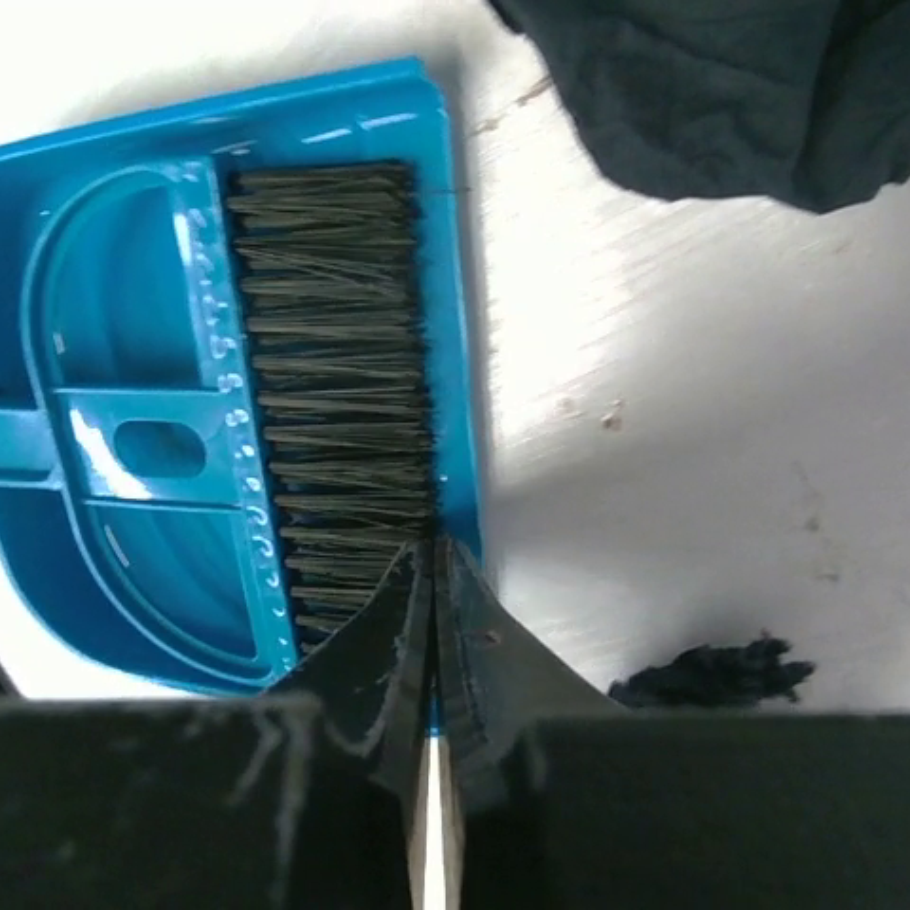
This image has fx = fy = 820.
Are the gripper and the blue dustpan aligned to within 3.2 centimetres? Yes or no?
no

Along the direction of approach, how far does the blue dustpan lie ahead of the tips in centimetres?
approx. 3.0 centimetres

